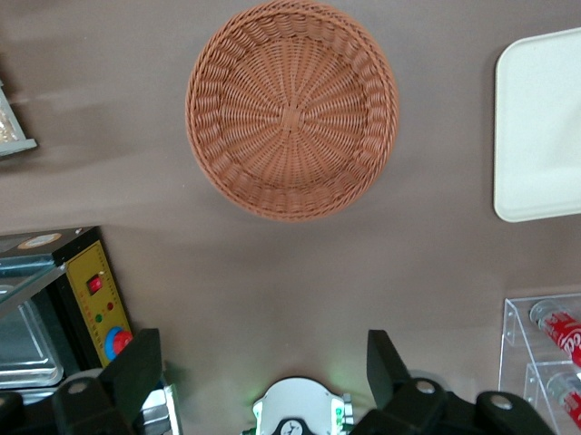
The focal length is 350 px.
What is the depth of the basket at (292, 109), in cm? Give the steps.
True span ≈ 28.9 cm
Edge pixels: (185, 111), (398, 111)
Span in the image = 398 − 185 = 213 px
Depth = focal length × true span ÷ span in the image = 350 × 28.9 ÷ 213 = 47.5 cm
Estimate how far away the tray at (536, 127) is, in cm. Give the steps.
True span ≈ 26.8 cm
Edge pixels: (536, 36), (536, 219)
Span in the image = 219 − 36 = 183 px
Depth = focal length × true span ÷ span in the image = 350 × 26.8 ÷ 183 = 51.3 cm
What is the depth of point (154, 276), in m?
0.649
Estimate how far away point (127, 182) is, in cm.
58.8
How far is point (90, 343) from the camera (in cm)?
55.9
